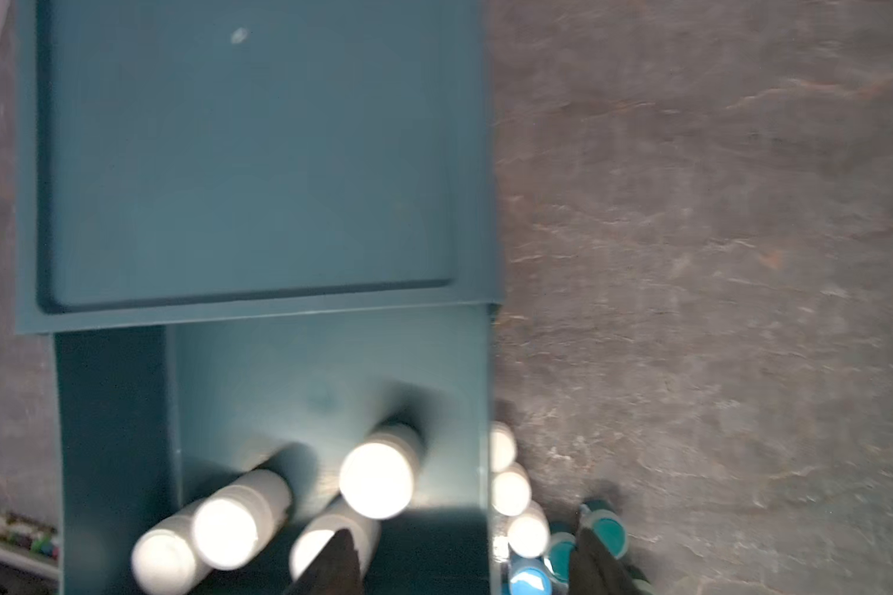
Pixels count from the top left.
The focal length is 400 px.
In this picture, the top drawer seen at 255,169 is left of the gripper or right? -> left
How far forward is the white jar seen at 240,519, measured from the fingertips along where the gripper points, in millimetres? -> 66
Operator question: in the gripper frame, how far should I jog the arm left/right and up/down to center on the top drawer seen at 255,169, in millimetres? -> 74 left, then 73 up
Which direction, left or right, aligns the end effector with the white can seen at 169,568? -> left
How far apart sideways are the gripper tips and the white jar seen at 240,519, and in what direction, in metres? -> 0.103 left
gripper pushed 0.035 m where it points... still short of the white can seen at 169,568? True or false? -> True.
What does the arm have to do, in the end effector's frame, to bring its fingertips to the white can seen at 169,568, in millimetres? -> 138 left, then 89 down, then 57 forward
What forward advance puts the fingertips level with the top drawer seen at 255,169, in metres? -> 0.087
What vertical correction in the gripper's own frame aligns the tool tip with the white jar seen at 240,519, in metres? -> 0.068 down
